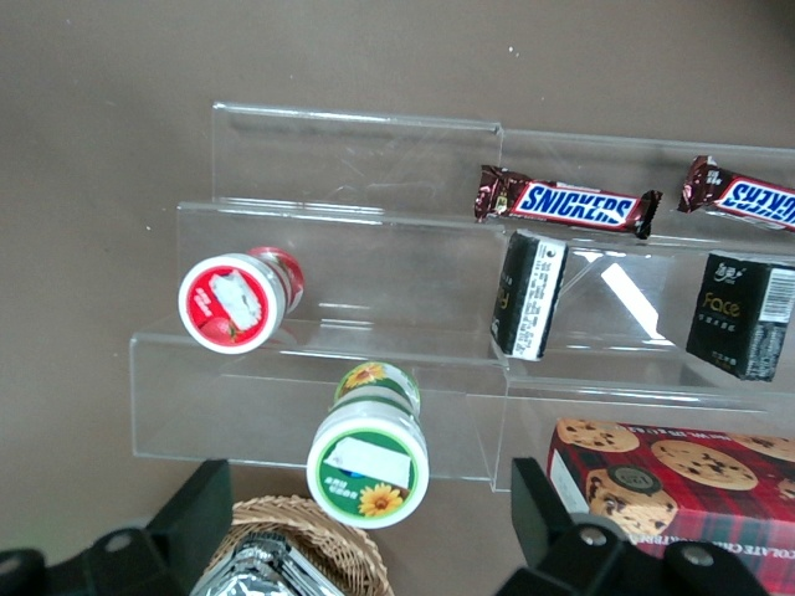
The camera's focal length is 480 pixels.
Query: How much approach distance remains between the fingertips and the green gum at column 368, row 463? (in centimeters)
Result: 5cm.
